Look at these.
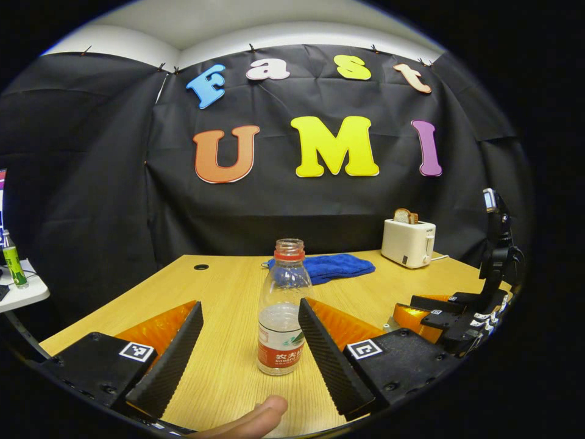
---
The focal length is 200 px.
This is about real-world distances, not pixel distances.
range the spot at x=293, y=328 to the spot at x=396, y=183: 750 millimetres
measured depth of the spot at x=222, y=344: 231 millimetres
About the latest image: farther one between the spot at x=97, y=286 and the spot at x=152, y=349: the spot at x=97, y=286
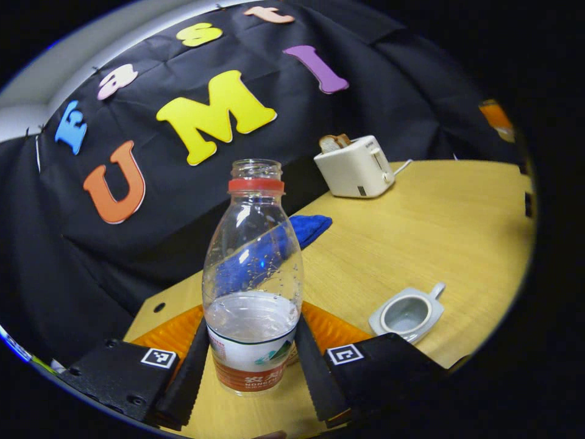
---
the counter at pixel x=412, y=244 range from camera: 264 millimetres
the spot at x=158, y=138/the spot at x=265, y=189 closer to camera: the spot at x=265, y=189
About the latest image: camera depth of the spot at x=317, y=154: 606 millimetres
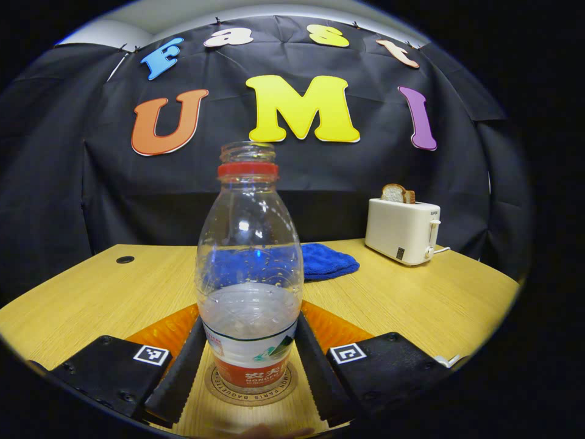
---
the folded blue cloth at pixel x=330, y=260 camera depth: 376 millimetres
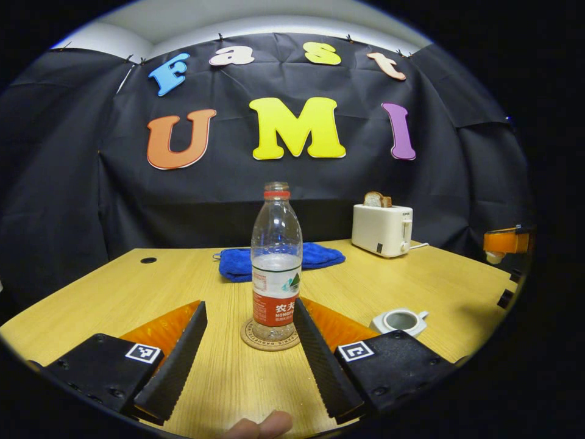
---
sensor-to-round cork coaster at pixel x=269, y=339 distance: 197 millimetres
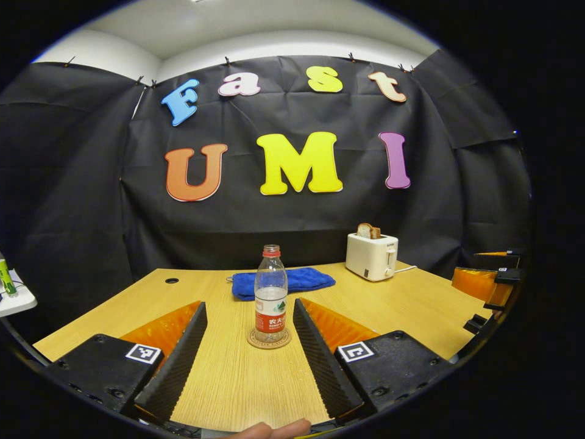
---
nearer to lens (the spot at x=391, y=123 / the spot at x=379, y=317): the spot at x=379, y=317
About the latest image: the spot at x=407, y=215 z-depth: 808 millimetres
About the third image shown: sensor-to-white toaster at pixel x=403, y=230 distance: 383 millimetres
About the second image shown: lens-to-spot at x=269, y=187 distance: 93 millimetres
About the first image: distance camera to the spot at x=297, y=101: 684 millimetres
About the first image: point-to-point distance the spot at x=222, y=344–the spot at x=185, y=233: 644 millimetres
